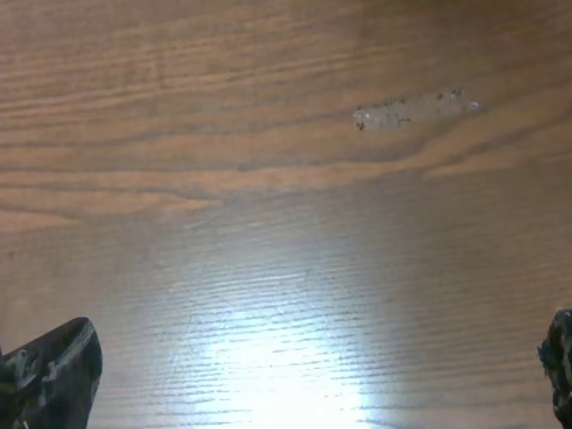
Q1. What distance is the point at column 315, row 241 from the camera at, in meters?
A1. 0.305

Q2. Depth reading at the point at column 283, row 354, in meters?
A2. 0.317

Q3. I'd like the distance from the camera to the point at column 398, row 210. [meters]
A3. 0.296

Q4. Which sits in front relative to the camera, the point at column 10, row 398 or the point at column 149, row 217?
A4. point at column 10, row 398

